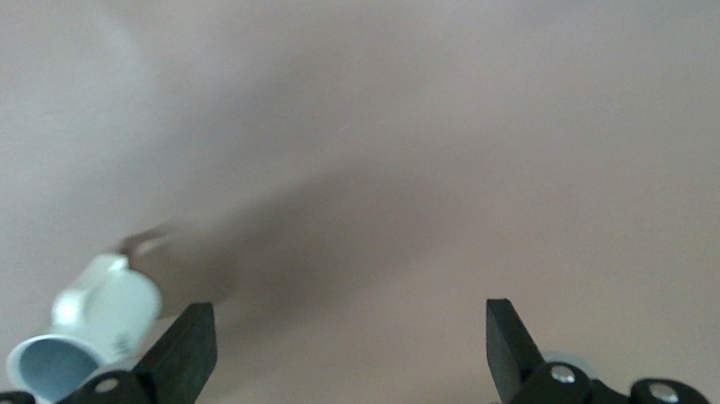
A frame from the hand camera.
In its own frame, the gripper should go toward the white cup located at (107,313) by 23 centimetres left and 12 centimetres down.
